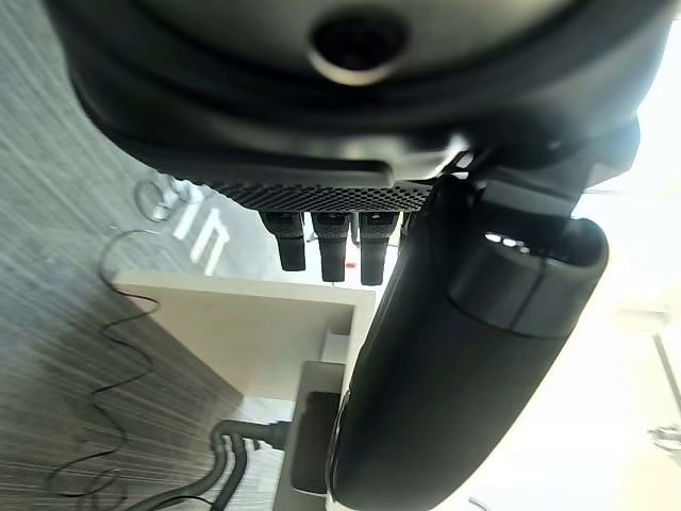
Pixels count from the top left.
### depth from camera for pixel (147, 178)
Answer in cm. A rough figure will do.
~106 cm.

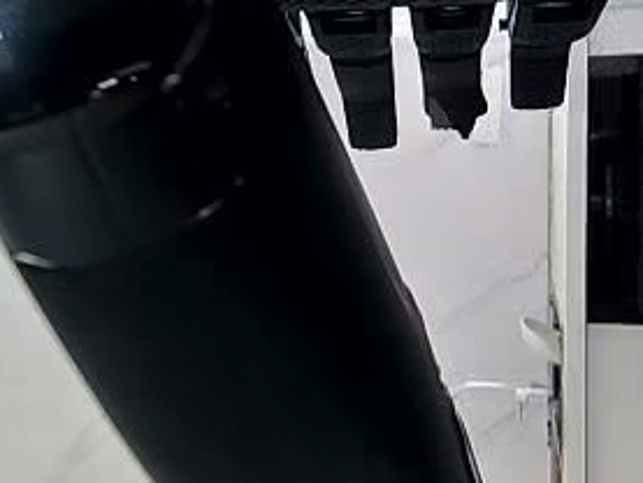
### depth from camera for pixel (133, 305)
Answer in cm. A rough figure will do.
~7 cm.

